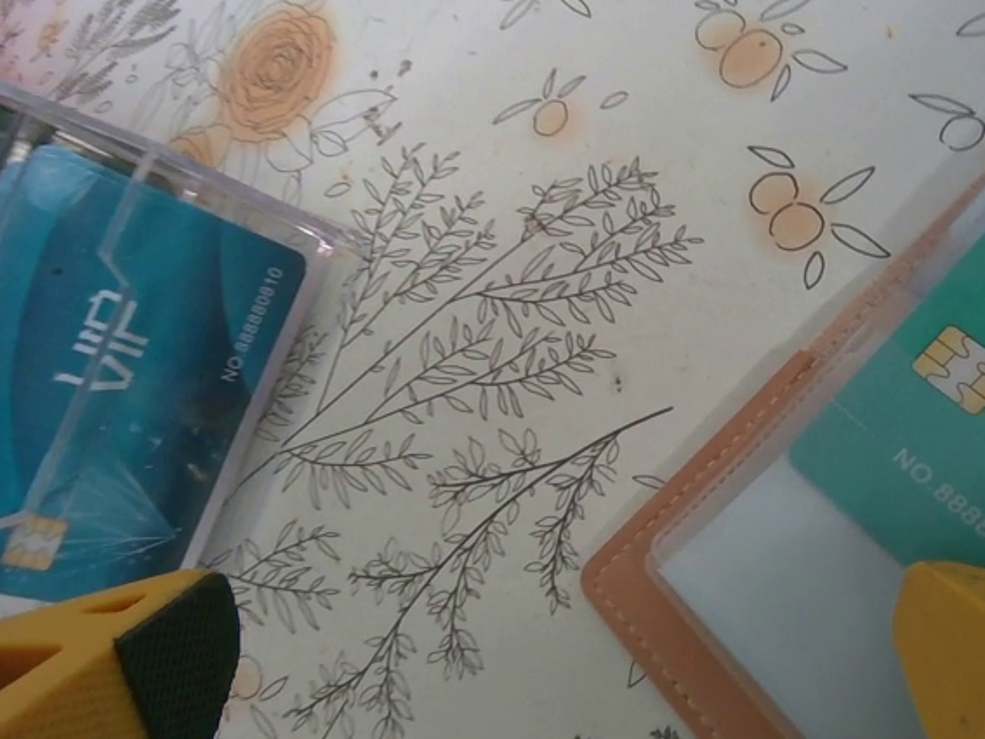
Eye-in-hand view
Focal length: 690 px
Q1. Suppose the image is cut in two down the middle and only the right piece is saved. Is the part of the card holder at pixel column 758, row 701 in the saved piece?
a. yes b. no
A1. a. yes

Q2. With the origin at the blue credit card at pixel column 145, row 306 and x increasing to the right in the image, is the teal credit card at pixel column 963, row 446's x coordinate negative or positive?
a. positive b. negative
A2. a. positive

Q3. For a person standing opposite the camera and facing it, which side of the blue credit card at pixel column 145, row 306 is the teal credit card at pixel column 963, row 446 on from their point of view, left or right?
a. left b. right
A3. a. left

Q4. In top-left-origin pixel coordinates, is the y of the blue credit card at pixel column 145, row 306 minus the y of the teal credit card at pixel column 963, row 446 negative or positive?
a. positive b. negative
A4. b. negative

